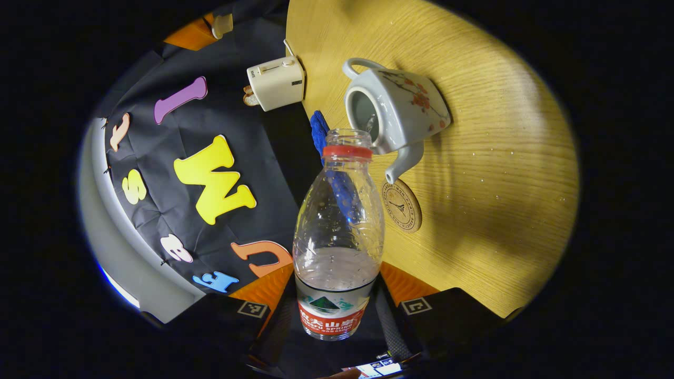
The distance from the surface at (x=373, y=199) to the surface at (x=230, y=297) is 11 cm.
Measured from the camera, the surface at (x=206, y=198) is 54 cm away.
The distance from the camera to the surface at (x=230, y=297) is 6 cm.
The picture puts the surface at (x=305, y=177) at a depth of 60 cm.
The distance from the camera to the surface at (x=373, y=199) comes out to 10 cm.
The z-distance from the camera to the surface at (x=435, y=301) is 6 cm.
